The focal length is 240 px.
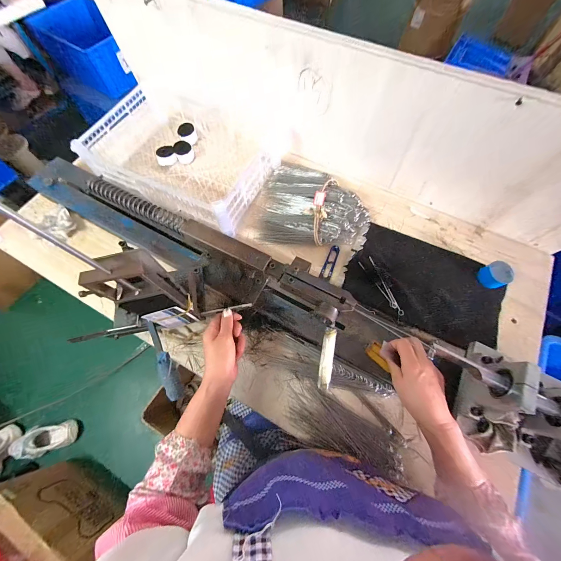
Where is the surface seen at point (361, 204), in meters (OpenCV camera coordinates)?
(0.196, -0.182, 0.589)

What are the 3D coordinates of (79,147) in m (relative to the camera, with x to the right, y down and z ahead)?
(-0.458, -0.304, 0.557)

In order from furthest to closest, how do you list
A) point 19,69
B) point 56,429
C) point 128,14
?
1. point 19,69
2. point 56,429
3. point 128,14

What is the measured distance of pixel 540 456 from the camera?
0.34 m

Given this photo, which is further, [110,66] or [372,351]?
[110,66]

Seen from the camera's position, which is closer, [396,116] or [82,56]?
[396,116]

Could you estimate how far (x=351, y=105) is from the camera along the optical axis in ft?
1.73

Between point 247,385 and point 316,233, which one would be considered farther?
point 316,233

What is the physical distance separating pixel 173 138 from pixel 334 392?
30.08 inches

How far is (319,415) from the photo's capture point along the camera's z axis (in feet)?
1.44

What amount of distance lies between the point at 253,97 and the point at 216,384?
638 mm

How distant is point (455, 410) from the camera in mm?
390

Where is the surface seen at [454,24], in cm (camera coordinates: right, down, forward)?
(114.2, -167.9, 160.7)

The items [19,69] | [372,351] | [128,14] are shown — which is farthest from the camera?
[19,69]

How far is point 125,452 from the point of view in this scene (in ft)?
3.41

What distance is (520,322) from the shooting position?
1.624ft

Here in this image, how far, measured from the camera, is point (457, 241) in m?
0.58

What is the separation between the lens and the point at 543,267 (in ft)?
1.74

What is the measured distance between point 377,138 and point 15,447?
165.6 cm

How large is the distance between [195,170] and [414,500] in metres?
0.77

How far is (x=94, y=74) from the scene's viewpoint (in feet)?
4.36

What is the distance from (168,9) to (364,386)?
85.7cm

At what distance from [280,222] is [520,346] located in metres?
0.55
